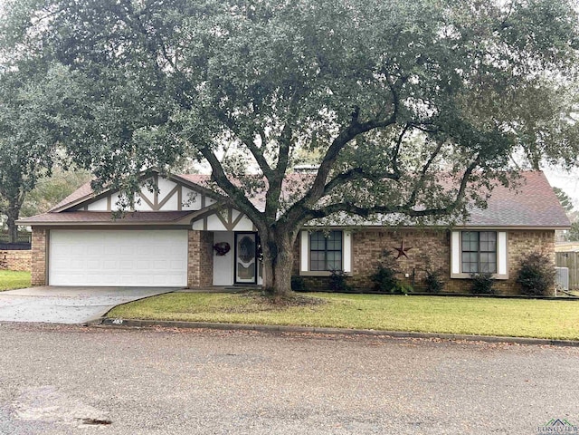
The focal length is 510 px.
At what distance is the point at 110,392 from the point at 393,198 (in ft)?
29.3

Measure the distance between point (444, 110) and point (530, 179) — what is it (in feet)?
36.2

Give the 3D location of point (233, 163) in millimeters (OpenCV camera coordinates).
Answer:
(-1616, -1564, 14734)

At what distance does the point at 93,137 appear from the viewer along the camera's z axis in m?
10.4

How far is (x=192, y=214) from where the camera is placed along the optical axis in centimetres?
1698

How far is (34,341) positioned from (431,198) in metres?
9.70

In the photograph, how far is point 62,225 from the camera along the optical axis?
694 inches

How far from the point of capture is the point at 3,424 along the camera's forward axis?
471cm

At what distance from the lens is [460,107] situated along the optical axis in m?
10.5

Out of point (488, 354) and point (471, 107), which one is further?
point (471, 107)

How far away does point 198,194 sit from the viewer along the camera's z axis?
1823 cm

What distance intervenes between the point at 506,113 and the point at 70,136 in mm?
9285

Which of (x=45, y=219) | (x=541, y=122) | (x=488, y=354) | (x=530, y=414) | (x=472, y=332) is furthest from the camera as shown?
(x=45, y=219)

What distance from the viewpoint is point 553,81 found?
36.6 feet

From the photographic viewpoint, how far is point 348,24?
9.39 meters

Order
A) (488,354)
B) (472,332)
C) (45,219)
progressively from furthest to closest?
(45,219) > (472,332) > (488,354)

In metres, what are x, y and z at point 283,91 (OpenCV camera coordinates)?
(-0.12, -2.60, 10.54)

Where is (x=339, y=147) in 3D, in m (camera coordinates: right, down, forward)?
(1.22, -1.70, 12.30)

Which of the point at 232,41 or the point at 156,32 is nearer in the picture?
the point at 232,41

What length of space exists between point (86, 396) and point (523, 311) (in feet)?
35.1

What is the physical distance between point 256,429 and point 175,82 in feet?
27.3

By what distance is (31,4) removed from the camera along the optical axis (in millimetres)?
10750

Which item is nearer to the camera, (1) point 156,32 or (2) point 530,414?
(2) point 530,414
